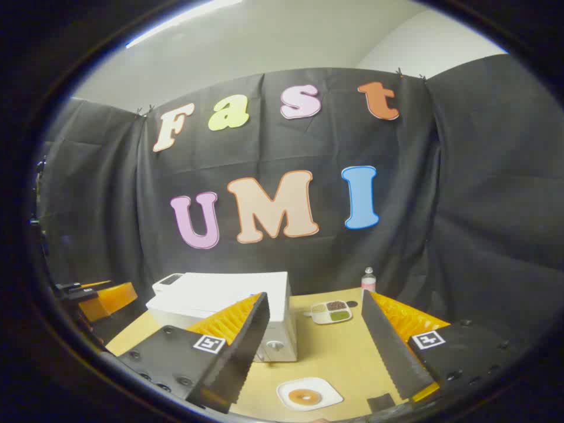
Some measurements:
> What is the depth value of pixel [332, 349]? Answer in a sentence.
Pixel [332, 349] is at a depth of 17.1 inches.
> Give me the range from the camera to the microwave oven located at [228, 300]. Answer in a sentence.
From the lens, the microwave oven located at [228, 300] is about 18.1 inches away.
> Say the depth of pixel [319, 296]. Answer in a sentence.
Pixel [319, 296] sits 31.9 inches from the camera.
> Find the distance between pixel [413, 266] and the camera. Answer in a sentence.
The camera is separated from pixel [413, 266] by 30.7 inches.
